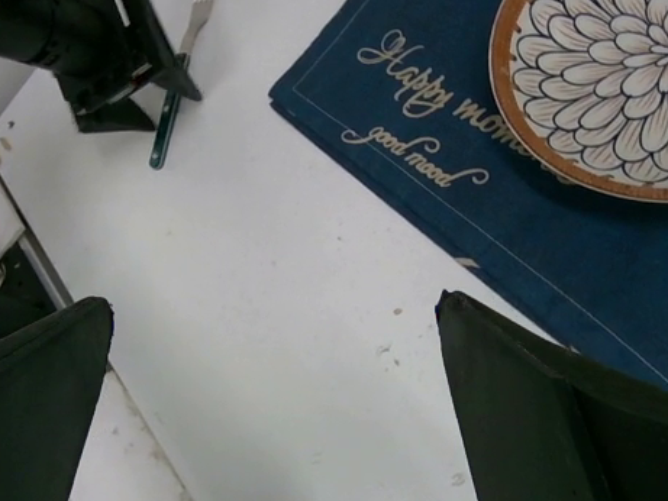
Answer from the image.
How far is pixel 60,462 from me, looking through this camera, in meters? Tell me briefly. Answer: Pixel 60,462 is at a depth of 0.113 m.
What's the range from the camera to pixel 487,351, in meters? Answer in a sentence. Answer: The estimated depth of pixel 487,351 from the camera is 0.115 m.
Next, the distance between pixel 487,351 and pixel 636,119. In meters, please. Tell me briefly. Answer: Between pixel 487,351 and pixel 636,119, the distance is 0.293 m.
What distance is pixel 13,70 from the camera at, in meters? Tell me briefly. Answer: The camera sees pixel 13,70 at a depth of 0.664 m.
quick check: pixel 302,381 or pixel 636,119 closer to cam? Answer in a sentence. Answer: Of pixel 302,381 and pixel 636,119, the one in front from the camera's view is pixel 636,119.
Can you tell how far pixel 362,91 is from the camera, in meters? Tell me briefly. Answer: Along the camera's viewing axis, pixel 362,91 is 0.442 m out.
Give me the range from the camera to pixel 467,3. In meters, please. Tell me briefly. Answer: The picture puts pixel 467,3 at a depth of 0.422 m.
